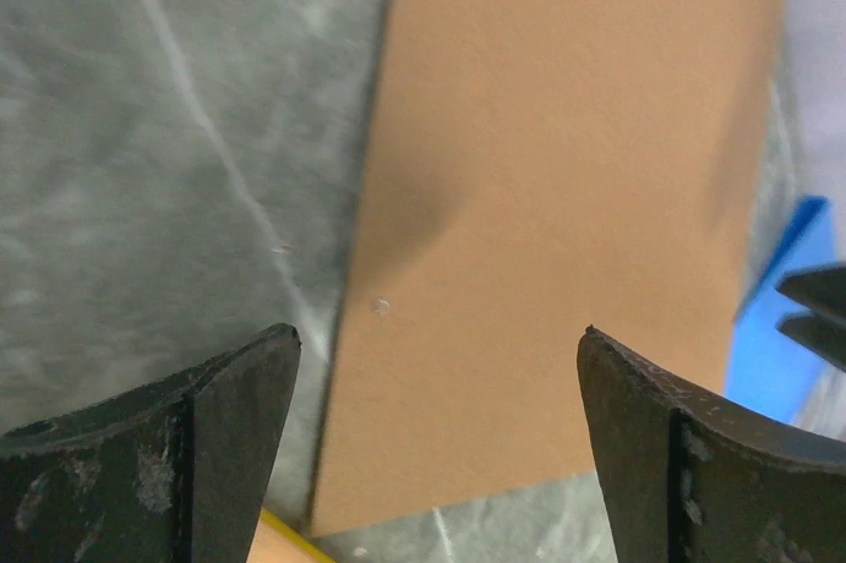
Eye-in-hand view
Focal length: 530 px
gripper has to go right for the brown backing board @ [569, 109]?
yes
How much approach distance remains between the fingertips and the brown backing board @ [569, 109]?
approximately 0.118 meters
